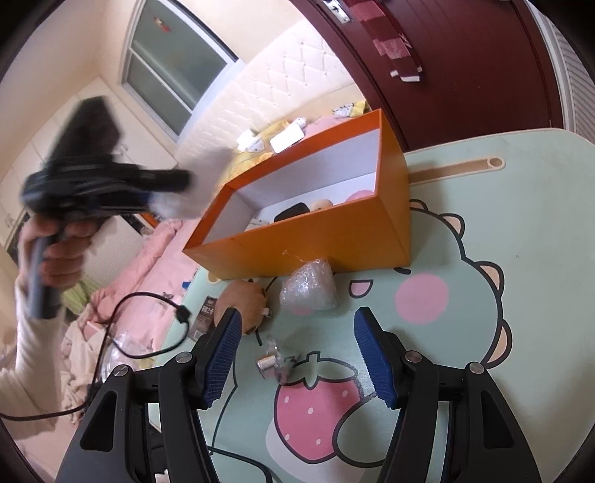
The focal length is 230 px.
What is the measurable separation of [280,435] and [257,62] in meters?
1.19

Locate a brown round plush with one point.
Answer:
(242, 301)

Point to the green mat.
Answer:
[502,208]

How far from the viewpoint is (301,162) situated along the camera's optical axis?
25.1cm

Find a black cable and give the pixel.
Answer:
[182, 314]

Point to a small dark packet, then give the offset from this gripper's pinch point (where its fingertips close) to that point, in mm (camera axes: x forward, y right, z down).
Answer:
[203, 318], offset (103, -105, 36)

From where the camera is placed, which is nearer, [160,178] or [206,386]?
[206,386]

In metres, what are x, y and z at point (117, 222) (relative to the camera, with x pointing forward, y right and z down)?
(1.547, -1.579, -0.264)

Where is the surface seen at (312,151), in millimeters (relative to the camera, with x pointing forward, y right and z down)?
(233, 16, -111)

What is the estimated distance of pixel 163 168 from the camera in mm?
1783

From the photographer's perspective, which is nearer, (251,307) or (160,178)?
(160,178)

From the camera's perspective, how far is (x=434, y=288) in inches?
4.99

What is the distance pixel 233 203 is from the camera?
1.059 feet

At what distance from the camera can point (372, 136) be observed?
7.60 inches

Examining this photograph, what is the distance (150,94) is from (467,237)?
2155mm

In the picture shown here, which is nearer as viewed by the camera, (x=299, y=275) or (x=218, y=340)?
(x=218, y=340)

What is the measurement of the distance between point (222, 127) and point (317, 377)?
1.51 m

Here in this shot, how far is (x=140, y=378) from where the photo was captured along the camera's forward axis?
61 millimetres

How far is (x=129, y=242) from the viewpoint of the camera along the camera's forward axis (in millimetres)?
1643

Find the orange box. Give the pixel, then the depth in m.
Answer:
(316, 238), 0.152 m

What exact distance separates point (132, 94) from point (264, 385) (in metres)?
2.40

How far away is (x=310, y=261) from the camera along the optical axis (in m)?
0.17
